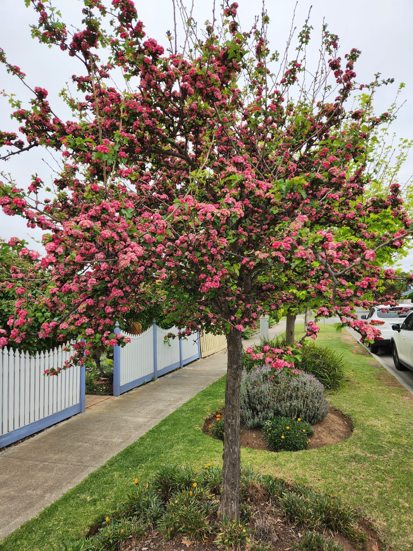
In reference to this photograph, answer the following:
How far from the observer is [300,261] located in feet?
7.09

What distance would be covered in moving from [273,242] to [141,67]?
178 centimetres

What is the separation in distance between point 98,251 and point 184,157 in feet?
4.64

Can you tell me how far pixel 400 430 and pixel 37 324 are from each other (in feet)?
21.7

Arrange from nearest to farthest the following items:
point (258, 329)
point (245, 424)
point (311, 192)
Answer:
1. point (311, 192)
2. point (245, 424)
3. point (258, 329)

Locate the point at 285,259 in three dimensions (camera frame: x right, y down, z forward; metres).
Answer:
(0.59, -0.12, 2.48)

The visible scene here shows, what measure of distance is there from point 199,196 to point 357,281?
1708 mm

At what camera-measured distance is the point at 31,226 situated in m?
2.18

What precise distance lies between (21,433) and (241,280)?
15.7 ft

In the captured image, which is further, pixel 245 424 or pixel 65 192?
pixel 245 424

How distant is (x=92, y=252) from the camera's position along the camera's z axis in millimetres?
2357

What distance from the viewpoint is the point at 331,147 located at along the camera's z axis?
291 cm

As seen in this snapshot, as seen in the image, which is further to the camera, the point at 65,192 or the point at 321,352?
the point at 321,352

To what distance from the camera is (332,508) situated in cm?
340

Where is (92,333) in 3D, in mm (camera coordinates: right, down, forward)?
(-909, 460, 2635)

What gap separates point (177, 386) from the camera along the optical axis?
8.86 m

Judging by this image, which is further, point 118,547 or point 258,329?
point 258,329

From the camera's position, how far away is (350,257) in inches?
93.8

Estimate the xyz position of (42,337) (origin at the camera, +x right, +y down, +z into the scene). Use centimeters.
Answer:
(-117, 44, 237)

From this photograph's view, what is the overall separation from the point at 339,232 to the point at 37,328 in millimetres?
5390

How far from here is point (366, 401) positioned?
7379 mm

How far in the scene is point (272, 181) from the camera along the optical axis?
2623mm

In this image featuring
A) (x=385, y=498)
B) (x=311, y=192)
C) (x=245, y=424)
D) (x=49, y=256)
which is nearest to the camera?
(x=49, y=256)
